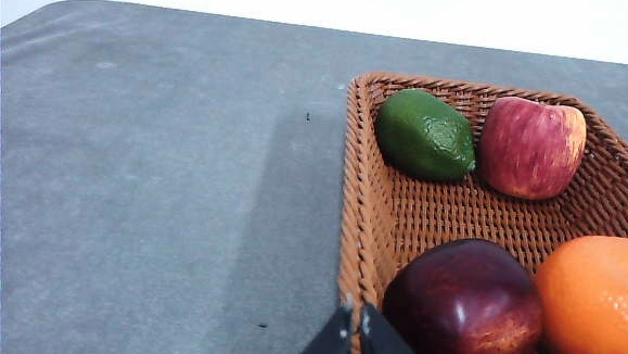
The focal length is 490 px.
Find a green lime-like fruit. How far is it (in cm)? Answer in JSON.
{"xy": [423, 136], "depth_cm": 34.6}
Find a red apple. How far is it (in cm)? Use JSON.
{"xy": [532, 144], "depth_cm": 32.8}
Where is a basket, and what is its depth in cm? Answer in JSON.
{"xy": [396, 215], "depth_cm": 33.3}
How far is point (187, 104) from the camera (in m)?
0.450
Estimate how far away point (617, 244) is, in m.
0.239
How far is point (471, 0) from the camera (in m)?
0.673
